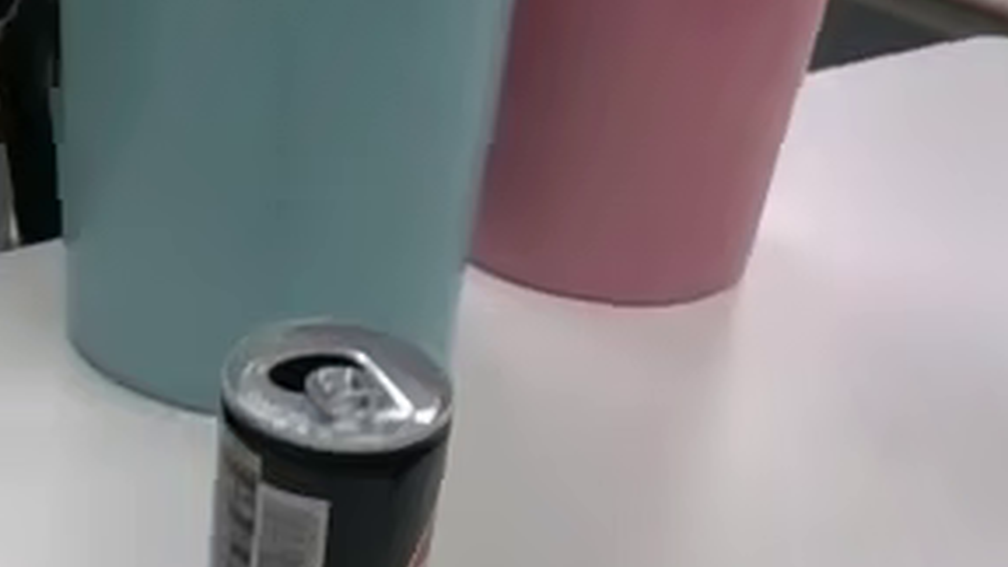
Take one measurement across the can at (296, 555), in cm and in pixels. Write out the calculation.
Physical span ~ 4.9 cm
Endpoints: (211, 549), (424, 565)
Span in pixels = sqrt((424 - 211)**2 + (565 - 549)**2) = 214 px
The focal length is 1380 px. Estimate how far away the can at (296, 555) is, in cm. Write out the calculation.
Distance = focal length * physical span / span in pixels = 1380 * 4.9 / 214 = 31.6 cm
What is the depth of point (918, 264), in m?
0.650
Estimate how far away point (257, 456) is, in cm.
29.4
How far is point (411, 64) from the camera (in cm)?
41.7
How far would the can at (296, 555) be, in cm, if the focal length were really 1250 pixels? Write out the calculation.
Distance = focal length * physical span / span in pixels = 1250 * 4.9 / 214 = 28.6 cm
